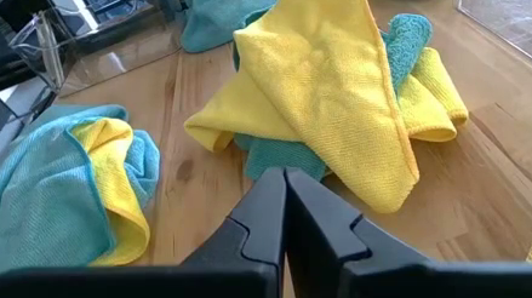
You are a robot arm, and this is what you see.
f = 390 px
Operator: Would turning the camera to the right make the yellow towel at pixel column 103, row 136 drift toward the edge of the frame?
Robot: yes
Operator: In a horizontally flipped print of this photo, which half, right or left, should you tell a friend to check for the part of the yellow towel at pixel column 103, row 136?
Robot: right
